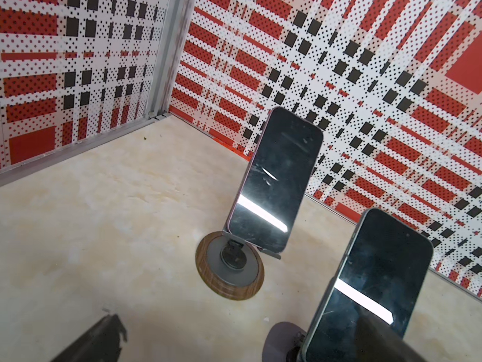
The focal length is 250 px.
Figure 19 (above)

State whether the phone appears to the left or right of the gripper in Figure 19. right
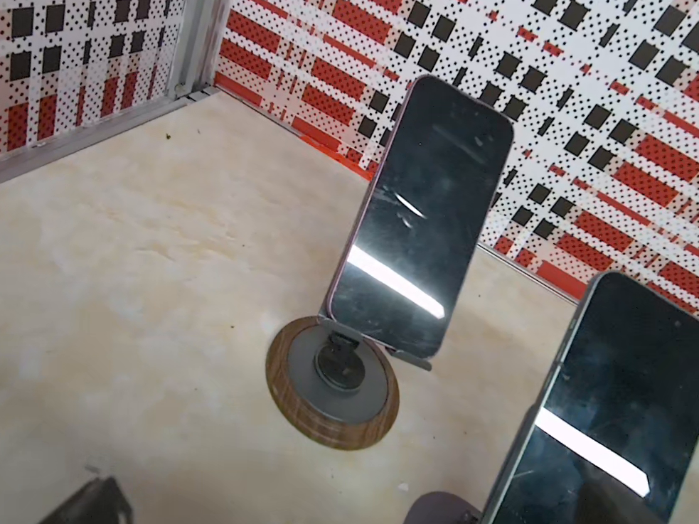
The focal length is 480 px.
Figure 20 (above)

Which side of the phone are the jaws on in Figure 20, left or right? left
